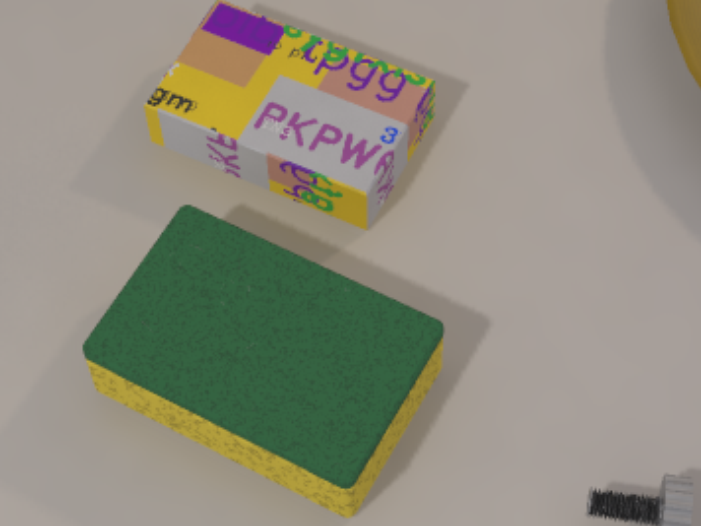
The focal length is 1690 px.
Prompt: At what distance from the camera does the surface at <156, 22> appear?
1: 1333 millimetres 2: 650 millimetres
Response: 2: 650 millimetres

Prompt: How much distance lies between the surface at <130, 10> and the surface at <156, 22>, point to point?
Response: 12 millimetres.

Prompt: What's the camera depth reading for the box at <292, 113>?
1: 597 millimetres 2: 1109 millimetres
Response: 1: 597 millimetres

